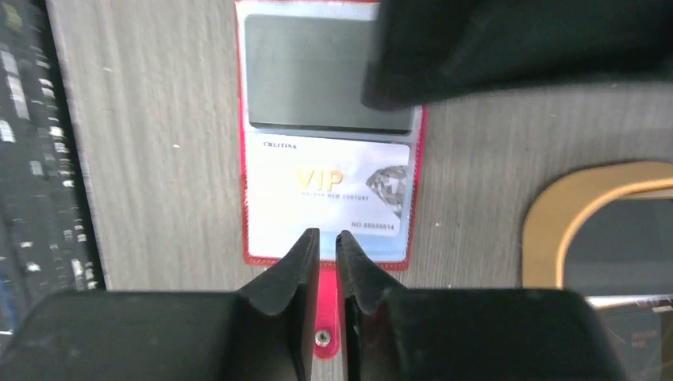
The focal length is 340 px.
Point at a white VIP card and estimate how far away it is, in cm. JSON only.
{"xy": [328, 184], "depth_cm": 19.4}
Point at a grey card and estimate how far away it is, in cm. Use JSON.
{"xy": [307, 51], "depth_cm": 16.7}
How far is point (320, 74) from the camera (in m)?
0.170
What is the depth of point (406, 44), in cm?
9.9
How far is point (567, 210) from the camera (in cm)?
17.4
